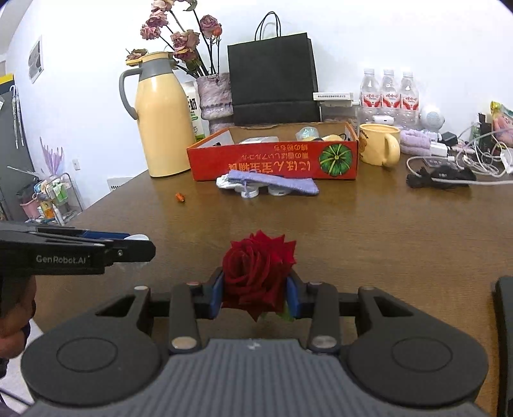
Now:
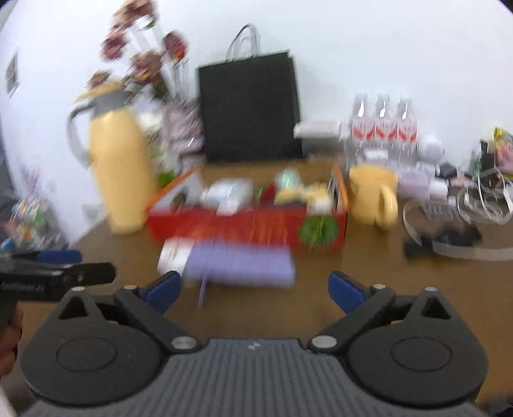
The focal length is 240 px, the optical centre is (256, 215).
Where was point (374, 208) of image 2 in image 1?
[381, 153]
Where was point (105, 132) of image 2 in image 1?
[153, 90]
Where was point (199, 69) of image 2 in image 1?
[230, 47]
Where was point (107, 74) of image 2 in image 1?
[144, 52]
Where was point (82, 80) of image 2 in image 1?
[112, 61]
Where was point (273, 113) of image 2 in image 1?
[295, 83]
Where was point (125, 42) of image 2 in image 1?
[164, 23]
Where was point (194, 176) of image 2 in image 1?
[227, 134]
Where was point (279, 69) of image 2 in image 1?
[299, 46]
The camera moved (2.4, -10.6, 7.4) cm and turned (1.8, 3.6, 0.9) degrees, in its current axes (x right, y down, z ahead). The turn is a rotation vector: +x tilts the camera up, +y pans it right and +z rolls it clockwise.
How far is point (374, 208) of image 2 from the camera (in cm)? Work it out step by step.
Match in image 1: (381, 153)
Lens distortion: too large to triangulate
Estimated depth ≈ 37.9 cm
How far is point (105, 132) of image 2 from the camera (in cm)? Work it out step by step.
Match in image 1: (153, 90)
Lens distortion: too large to triangulate
Estimated depth ≈ 37.6 cm
